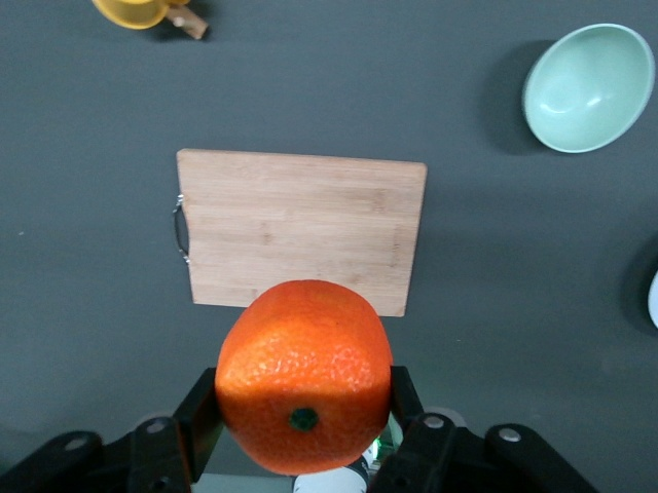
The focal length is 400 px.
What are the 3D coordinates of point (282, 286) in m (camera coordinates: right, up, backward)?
(-0.020, -0.014, -0.161)

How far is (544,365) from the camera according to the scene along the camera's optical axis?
666 millimetres

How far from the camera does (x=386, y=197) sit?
1.773ft

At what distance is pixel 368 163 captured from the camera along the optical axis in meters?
0.523

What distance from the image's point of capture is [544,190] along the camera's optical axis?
21.40 inches

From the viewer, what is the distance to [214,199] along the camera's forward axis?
55.0cm

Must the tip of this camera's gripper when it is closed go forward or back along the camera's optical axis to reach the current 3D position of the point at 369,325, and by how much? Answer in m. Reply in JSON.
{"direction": "back", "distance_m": 0.021}

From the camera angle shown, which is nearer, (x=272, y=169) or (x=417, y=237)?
(x=272, y=169)

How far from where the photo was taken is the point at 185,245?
1.938 feet

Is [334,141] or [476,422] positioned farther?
[476,422]

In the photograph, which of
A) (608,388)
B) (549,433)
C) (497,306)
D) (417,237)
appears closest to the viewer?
(417,237)

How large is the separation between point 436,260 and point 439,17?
0.316 metres

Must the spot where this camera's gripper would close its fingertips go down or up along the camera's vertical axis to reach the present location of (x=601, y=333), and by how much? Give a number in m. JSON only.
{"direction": "down", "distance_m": 0.071}

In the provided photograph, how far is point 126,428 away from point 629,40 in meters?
0.972

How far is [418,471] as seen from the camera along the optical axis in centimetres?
8.7

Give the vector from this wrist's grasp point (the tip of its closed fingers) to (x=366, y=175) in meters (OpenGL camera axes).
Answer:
(0.056, 0.163, -0.364)

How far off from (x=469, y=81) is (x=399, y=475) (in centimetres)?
50.4

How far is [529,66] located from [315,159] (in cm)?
28.6

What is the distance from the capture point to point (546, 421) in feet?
2.356

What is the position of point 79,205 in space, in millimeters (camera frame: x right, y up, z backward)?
(-365, 65, -571)

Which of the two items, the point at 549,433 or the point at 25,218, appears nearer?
the point at 25,218

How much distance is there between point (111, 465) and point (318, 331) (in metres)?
0.066

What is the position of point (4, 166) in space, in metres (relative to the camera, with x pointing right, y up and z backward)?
(-0.456, 0.117, -0.550)

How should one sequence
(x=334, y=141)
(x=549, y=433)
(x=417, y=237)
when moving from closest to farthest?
(x=334, y=141) → (x=417, y=237) → (x=549, y=433)

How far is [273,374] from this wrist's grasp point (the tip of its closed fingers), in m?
0.050

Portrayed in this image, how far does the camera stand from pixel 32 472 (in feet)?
0.305

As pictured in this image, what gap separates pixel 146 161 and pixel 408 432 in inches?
21.27
